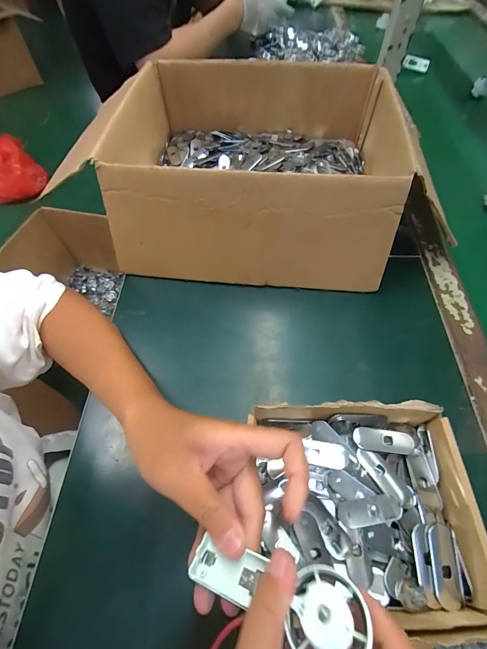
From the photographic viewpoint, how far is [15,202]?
1561mm

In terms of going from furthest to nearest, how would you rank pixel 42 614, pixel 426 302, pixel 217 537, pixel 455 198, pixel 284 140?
1. pixel 455 198
2. pixel 284 140
3. pixel 426 302
4. pixel 42 614
5. pixel 217 537

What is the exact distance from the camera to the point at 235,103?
540mm

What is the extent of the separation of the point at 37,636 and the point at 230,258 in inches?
16.21

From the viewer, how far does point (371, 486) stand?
0.854ft

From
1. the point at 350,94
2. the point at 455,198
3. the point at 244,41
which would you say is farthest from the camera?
the point at 455,198

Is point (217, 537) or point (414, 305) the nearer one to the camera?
point (217, 537)

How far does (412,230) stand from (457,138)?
0.54 metres

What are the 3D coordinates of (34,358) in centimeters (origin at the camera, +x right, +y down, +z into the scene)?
(-21.4, 3.5, 32.0)

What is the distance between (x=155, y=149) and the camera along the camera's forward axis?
0.53 m

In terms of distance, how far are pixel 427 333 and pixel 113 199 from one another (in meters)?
0.40

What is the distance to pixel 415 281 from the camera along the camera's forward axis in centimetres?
40.3

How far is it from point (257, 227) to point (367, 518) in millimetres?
299

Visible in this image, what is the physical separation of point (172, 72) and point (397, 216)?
47.5 centimetres

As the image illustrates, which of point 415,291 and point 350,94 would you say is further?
point 350,94

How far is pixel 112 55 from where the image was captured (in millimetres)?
701

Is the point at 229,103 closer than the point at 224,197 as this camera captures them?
No

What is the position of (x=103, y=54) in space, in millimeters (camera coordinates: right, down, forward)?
(-321, -620, 716)

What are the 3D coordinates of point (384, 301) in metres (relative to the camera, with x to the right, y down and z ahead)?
(0.177, -0.028, 0.389)

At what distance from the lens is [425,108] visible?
2.461ft

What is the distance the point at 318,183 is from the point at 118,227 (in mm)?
237

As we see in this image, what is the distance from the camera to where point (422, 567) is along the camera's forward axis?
0.744ft

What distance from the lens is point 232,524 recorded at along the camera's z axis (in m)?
0.18
